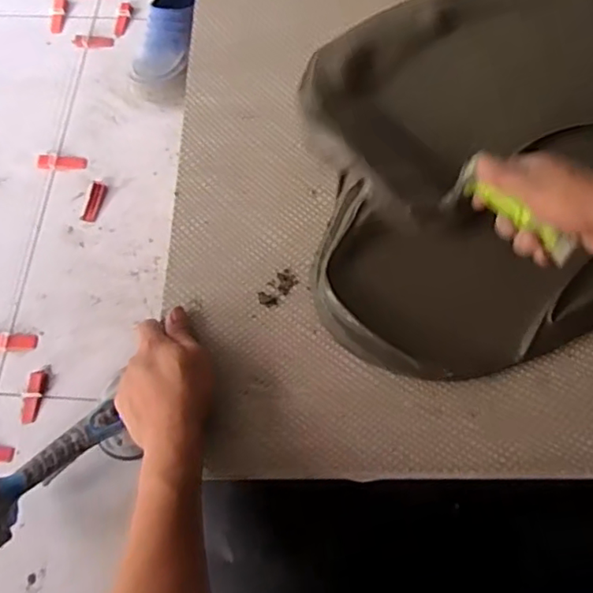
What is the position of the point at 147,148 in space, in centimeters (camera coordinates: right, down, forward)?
(-27.4, -27.8, 107.4)

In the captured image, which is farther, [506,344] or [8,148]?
[8,148]

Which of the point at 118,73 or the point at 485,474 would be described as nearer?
the point at 485,474

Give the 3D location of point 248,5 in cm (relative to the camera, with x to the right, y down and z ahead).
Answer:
(-6.1, -37.4, 71.1)

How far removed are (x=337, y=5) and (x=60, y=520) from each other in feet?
2.744

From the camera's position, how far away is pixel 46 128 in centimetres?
110.2

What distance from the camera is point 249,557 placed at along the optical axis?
23.62 inches

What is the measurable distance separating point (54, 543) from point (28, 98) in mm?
796

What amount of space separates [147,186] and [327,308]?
0.597 m

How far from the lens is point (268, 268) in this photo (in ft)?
2.028

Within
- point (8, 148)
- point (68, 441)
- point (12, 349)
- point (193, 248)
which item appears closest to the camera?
point (193, 248)

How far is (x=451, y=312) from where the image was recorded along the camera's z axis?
0.569 metres

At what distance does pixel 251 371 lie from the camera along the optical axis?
1.940 ft

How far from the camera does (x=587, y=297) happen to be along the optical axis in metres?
0.563

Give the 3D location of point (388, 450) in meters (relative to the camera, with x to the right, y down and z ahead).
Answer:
(0.086, 0.138, 0.563)

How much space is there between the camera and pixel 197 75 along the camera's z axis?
26.95 inches

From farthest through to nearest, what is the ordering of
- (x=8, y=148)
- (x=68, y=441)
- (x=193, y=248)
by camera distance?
1. (x=8, y=148)
2. (x=68, y=441)
3. (x=193, y=248)

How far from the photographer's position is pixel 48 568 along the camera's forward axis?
35.72 inches

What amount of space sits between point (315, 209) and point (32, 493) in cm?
60.5

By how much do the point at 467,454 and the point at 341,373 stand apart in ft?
0.443

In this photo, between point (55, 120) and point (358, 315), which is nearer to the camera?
point (358, 315)

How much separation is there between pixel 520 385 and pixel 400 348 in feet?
0.394

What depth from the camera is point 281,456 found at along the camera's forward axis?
0.570 metres
